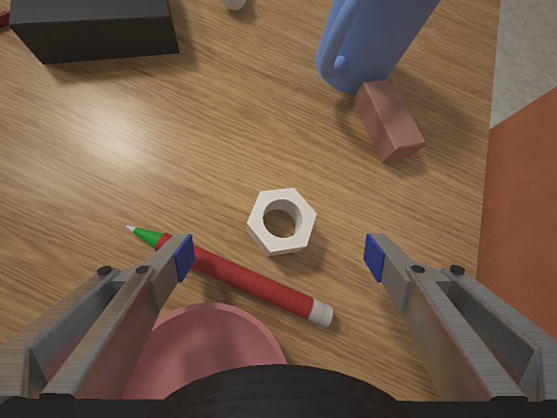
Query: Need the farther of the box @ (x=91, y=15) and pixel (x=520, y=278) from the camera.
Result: pixel (x=520, y=278)
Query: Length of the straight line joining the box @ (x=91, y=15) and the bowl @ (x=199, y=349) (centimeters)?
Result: about 23.3 cm
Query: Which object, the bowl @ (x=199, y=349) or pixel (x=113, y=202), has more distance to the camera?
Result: pixel (x=113, y=202)
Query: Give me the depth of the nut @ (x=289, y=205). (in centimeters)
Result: about 15.9 cm
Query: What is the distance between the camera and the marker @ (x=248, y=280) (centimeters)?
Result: about 14.1 cm
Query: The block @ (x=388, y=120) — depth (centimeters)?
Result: about 18.4 cm
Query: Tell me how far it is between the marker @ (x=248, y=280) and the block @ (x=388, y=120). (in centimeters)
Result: about 15.6 cm
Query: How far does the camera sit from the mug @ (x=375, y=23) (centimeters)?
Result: about 16.0 cm
